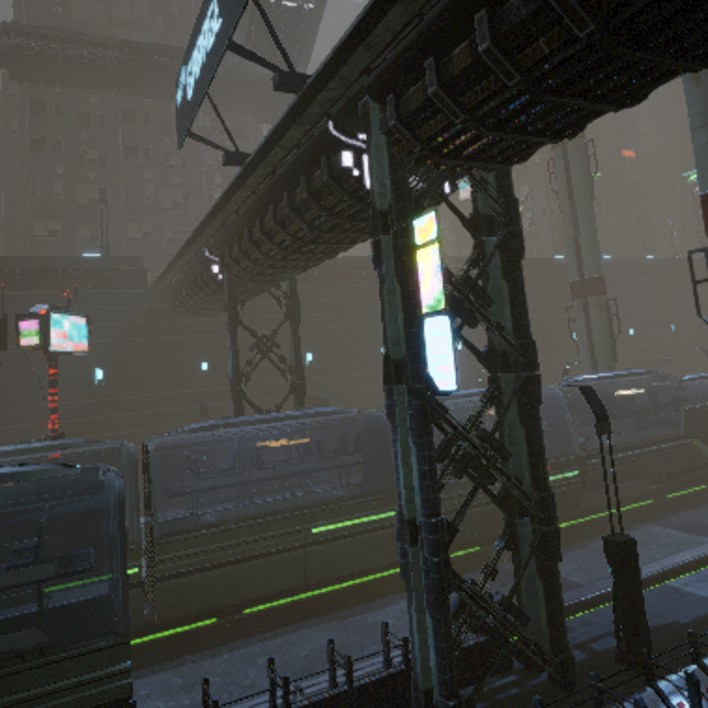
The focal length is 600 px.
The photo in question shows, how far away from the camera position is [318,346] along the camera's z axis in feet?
129

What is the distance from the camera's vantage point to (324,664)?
658 inches

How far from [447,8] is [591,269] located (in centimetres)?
2700

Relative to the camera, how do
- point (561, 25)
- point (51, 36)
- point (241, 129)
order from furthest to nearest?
point (241, 129) > point (51, 36) > point (561, 25)

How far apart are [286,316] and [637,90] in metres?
17.9

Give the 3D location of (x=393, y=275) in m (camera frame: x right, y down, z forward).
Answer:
(0.81, -1.63, 11.83)

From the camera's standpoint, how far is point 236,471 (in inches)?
769

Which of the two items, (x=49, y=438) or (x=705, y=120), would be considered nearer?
(x=705, y=120)

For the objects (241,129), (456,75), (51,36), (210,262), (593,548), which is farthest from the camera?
(241,129)

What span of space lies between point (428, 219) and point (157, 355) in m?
28.0

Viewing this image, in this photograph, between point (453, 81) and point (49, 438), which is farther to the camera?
point (49, 438)

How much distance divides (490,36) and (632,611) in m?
11.3

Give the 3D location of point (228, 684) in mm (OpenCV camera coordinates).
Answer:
(-3076, 8119, 16223)

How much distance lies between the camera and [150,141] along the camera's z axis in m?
44.8

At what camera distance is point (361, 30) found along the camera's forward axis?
375 inches

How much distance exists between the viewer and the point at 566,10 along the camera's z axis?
6.56m

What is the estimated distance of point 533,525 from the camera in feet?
40.5

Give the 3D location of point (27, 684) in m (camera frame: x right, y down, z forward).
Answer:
(-5.27, 5.25, 10.65)

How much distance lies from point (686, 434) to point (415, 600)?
21.1m

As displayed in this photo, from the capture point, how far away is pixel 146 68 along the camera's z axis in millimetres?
36337

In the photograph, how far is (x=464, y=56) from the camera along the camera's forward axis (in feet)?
27.1

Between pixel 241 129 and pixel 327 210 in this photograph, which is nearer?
pixel 327 210

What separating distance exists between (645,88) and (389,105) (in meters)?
4.15
